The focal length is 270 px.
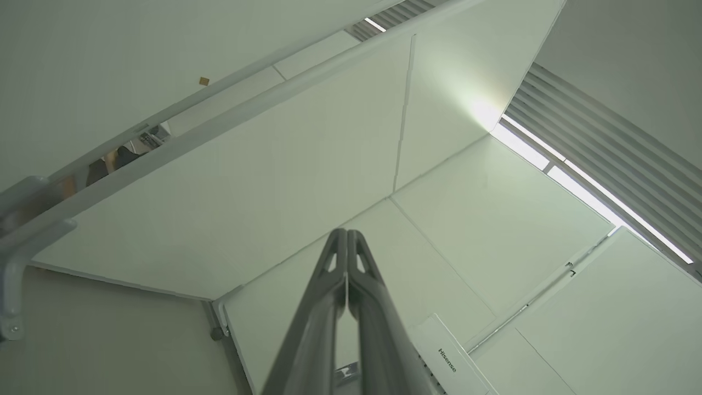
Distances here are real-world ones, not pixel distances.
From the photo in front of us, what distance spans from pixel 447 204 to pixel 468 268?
0.754 ft

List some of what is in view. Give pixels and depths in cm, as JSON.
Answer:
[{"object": "white appliance top marked Hisense", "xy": [449, 357], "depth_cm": 49.3}]

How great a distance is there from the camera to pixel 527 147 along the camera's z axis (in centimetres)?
103.0

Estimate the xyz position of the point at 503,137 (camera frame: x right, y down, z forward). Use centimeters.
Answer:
(59.5, -21.4, 105.5)

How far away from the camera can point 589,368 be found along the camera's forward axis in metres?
0.73

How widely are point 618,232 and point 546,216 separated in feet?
0.74

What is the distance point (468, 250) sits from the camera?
0.90m

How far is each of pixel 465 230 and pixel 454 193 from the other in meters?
0.14

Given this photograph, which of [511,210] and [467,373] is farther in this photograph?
[511,210]

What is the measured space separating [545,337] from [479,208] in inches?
16.73

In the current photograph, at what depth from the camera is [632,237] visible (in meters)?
0.84

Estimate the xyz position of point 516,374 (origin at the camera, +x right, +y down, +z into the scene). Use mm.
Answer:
(462, 510, 738)

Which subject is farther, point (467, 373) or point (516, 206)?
point (516, 206)

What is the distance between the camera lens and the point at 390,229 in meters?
0.98

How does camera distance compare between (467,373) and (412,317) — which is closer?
(467,373)

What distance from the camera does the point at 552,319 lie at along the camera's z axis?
2.586 ft

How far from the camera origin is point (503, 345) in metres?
0.78

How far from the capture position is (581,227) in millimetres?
877
